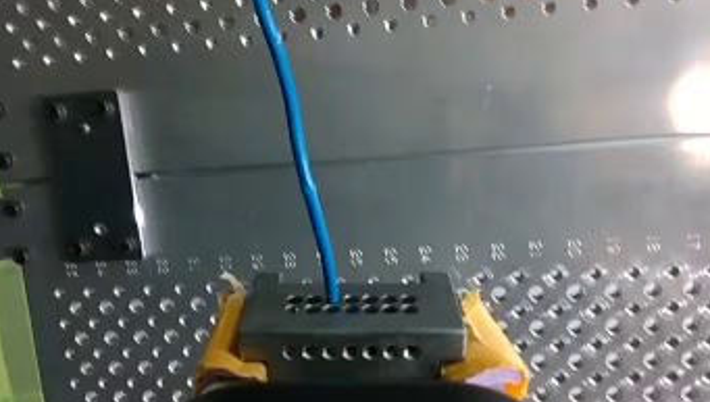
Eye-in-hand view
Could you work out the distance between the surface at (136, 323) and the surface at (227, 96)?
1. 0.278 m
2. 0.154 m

2

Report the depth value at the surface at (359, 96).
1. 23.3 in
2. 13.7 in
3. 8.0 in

2

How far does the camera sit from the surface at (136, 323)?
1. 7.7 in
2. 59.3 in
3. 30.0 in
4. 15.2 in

4

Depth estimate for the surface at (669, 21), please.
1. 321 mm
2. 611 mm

1

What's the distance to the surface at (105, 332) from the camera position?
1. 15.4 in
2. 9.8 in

1

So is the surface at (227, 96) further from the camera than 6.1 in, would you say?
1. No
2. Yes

2

